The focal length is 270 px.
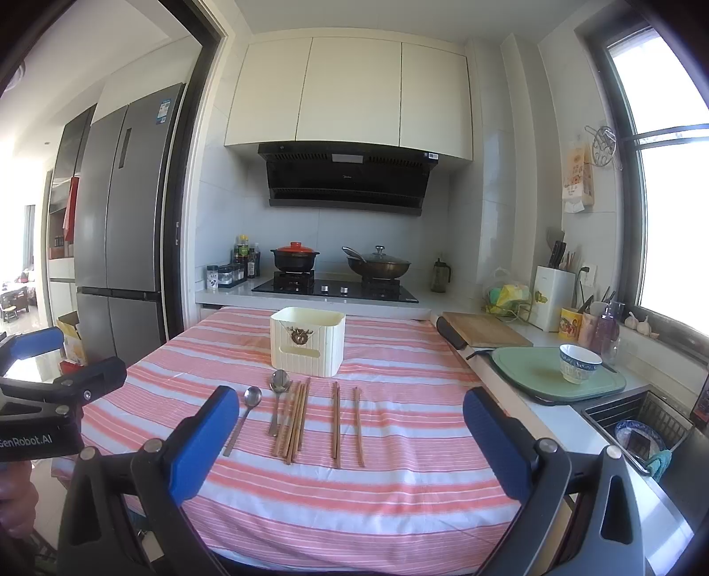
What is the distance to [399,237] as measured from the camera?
5.224 ft

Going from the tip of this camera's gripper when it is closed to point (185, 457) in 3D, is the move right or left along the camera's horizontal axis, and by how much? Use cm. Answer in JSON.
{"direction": "left", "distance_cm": 5.5}

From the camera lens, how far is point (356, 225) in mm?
1582

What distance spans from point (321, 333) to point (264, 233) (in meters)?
1.22

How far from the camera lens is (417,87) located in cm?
103.2

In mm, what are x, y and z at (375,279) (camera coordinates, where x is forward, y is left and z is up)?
(1320, -128, 128)

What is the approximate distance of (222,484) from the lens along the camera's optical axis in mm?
271

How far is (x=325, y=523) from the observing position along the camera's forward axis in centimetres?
24.5

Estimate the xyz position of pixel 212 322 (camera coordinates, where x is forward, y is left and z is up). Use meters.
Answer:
(0.874, 0.481, -0.057)

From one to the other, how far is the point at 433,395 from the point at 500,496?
295 millimetres

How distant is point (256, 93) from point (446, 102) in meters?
0.99

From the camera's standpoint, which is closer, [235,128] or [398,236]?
[235,128]

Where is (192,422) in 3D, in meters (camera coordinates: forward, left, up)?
(0.083, 0.059, -0.043)

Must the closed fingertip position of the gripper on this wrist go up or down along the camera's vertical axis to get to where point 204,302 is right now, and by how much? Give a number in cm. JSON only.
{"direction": "up", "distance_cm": 5.1}

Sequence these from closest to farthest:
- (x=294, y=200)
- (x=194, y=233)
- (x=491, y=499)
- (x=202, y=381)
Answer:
1. (x=491, y=499)
2. (x=202, y=381)
3. (x=194, y=233)
4. (x=294, y=200)

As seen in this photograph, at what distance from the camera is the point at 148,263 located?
0.99 metres

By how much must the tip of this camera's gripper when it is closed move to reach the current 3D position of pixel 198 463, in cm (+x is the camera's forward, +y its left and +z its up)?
(-5.6, 5.4, -1.9)

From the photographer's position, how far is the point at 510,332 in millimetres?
764

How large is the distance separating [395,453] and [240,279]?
1242 mm

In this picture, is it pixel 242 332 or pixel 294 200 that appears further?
pixel 294 200

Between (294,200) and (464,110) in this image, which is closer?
(464,110)

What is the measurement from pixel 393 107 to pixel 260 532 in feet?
5.04

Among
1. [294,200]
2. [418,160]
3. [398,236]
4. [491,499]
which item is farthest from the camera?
[398,236]

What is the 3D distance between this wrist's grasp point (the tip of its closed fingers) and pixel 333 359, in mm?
482

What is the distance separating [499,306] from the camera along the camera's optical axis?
99.5 cm

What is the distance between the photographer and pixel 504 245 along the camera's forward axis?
1.11 meters

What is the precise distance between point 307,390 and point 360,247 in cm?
120.1
